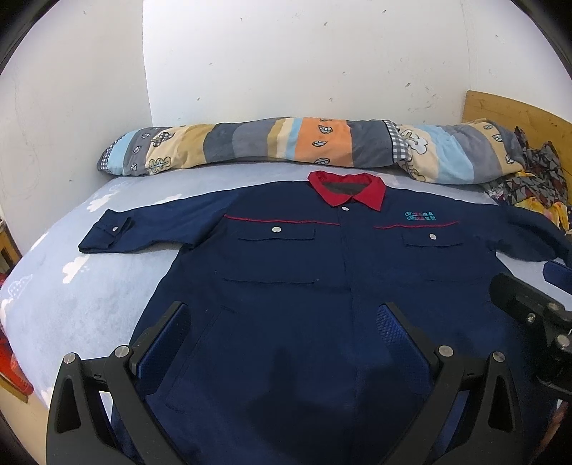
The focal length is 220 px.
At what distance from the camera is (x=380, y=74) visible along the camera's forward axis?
0.853m

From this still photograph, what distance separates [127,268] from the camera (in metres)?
0.314

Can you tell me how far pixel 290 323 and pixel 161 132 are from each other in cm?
89.7

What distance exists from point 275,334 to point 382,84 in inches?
49.88

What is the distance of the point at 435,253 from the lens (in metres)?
0.313

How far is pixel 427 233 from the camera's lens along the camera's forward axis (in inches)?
14.03

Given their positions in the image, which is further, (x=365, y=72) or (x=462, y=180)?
(x=365, y=72)

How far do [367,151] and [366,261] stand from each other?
42.1 cm

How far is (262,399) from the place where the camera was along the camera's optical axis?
0.550 feet

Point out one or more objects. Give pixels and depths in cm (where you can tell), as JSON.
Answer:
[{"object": "light blue sheet", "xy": [72, 286]}, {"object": "red collar", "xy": [348, 192], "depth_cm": 49.2}, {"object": "large navy work jacket", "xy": [293, 272], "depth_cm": 30.1}, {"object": "rolled patterned quilt", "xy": [286, 147], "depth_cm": 64.4}]

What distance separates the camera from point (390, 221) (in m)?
0.400

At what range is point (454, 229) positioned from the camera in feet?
1.169

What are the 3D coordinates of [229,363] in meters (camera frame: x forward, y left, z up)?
(0.196, 0.057, -0.127)

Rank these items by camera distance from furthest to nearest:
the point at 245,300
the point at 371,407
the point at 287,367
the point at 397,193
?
the point at 397,193, the point at 245,300, the point at 287,367, the point at 371,407

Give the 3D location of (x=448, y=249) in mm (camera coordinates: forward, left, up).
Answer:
(314, -290, -17)

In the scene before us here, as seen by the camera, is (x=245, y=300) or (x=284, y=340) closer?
(x=284, y=340)

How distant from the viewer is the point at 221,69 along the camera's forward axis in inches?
35.95

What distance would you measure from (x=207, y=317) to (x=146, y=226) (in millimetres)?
298
